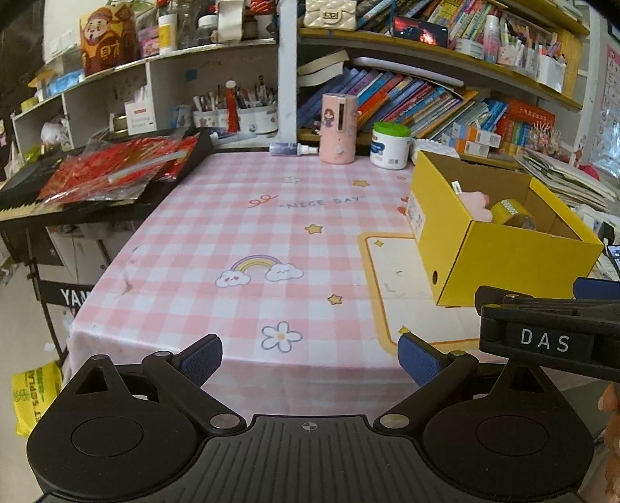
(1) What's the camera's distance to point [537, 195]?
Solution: Estimated at 39.5 centimeters.
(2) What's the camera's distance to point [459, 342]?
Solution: Estimated at 28.4 centimeters.
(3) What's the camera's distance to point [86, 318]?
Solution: Estimated at 28.5 centimeters.
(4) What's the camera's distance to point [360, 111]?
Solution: Estimated at 72.8 centimeters.
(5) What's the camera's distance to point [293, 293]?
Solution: Estimated at 33.7 centimeters.
